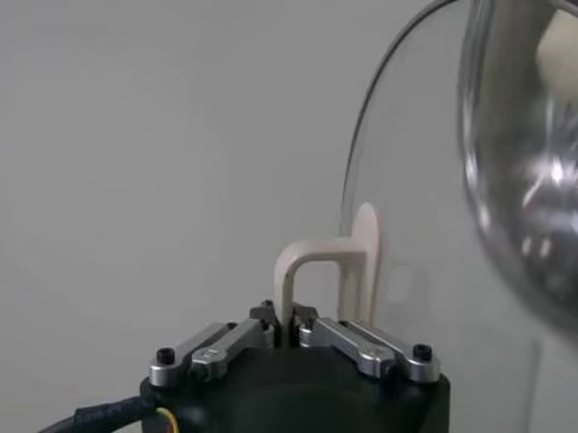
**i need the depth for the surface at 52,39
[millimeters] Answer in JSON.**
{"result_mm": 487}

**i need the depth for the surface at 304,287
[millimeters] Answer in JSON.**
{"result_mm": 565}

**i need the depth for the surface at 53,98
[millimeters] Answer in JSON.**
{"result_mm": 505}

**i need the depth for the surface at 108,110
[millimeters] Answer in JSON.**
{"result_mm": 508}

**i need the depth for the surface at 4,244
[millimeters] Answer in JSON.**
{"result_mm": 554}

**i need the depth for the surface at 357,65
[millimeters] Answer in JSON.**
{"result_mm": 493}

